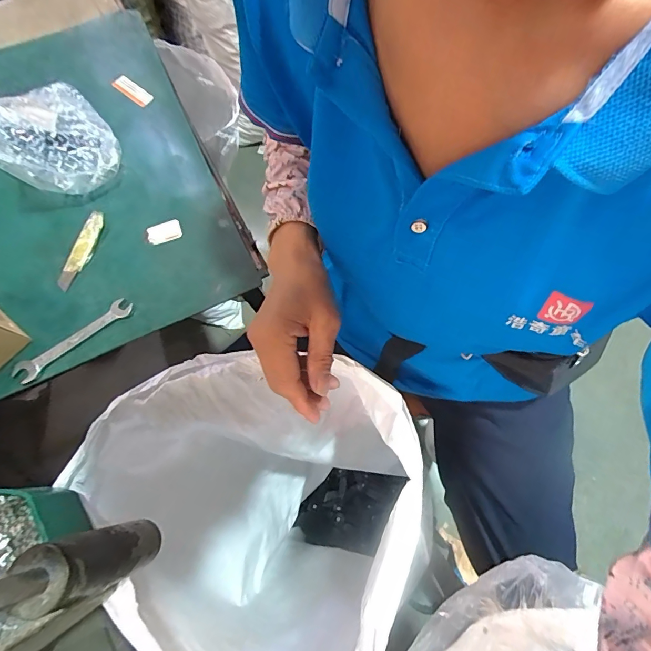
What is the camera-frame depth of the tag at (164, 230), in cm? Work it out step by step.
Edges: (146, 239), (181, 227)
Real size across the line of sight ≈ 5.1 cm
Size in pixels = √((181 - 146)² + (239 - 227)²) = 37 px
Focal length ≈ 390 px
Depth = focal length × real size / size in pixels = 390 × 5.1 / 37 = 53.8 cm
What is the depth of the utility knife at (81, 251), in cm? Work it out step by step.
Edges: (100, 212), (63, 291)
Real size across the line of sight ≈ 11.7 cm
Size in pixels = √((100 - 63)² + (291 - 212)²) = 87 px
Depth = focal length × real size / size in pixels = 390 × 11.7 / 87 = 52.4 cm
